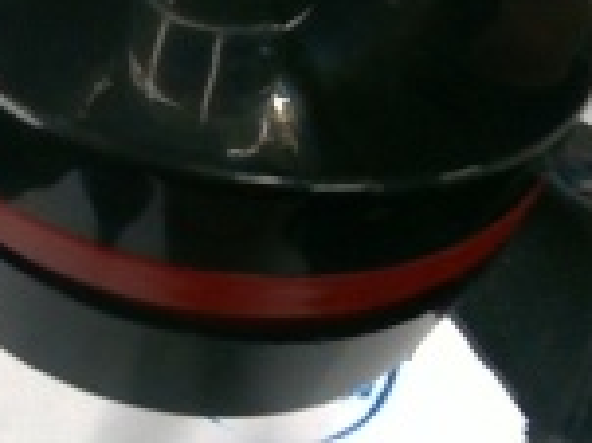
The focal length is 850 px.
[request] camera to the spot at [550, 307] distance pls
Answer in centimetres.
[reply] It's about 8 centimetres away.
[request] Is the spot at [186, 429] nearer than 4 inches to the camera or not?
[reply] No.
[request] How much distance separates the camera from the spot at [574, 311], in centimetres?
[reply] Maybe 8 centimetres.
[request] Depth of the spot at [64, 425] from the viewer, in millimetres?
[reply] Maybe 140 millimetres.
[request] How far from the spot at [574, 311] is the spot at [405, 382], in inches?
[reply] Around 3 inches, point to point.
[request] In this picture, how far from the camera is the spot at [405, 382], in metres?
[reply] 0.15 metres.
